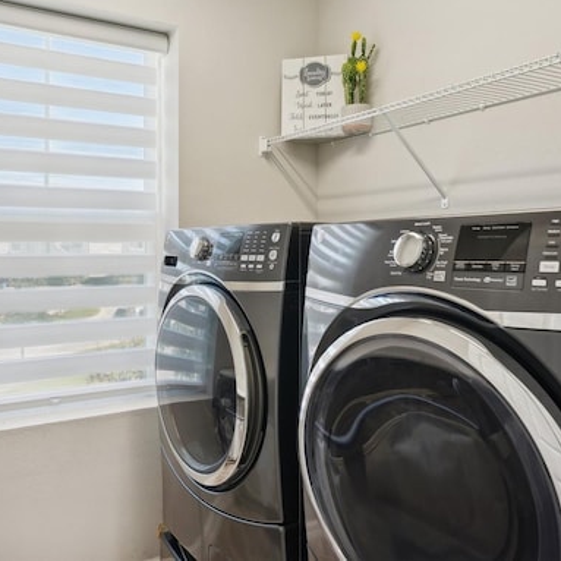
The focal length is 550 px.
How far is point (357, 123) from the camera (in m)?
2.100
